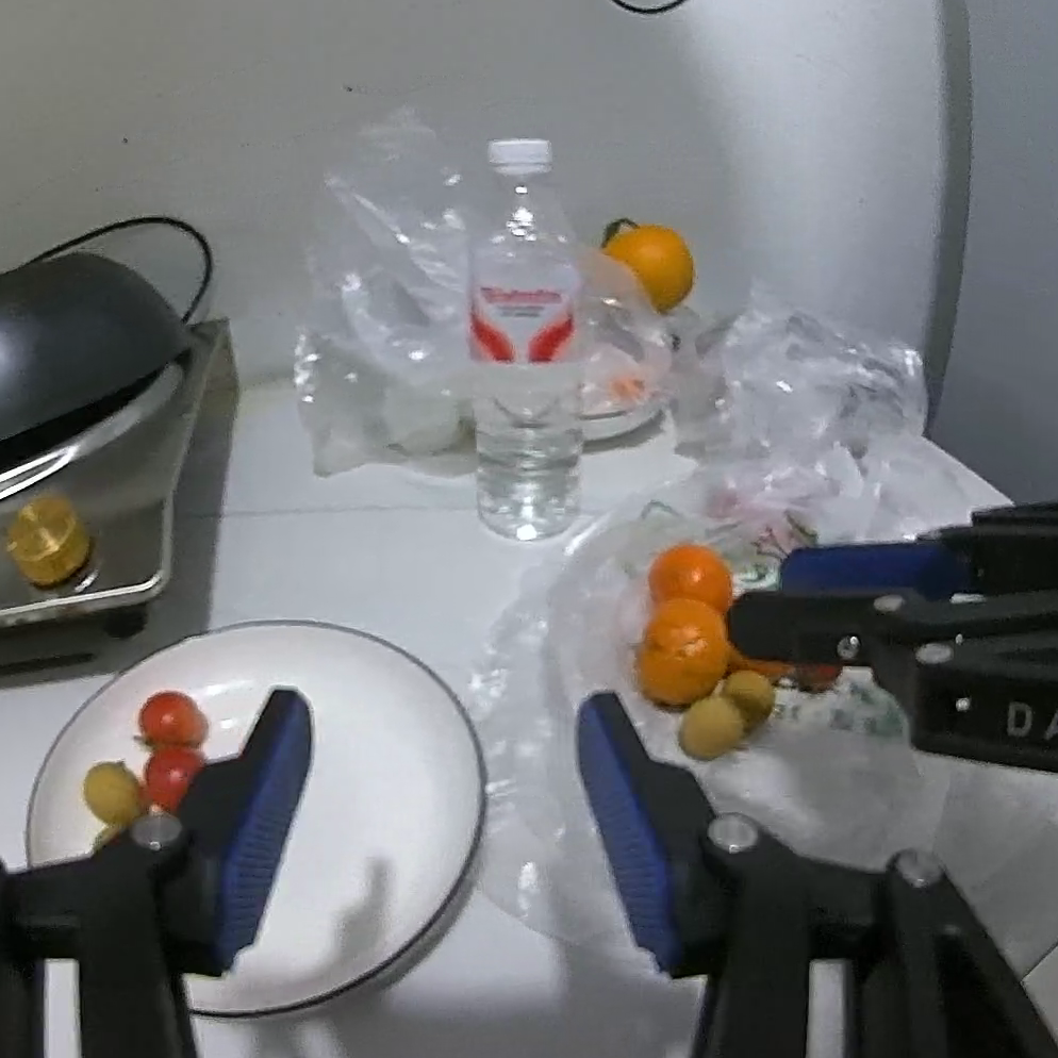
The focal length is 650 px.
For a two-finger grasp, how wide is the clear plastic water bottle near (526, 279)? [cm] 5.4
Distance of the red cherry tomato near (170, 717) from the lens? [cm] 24.9
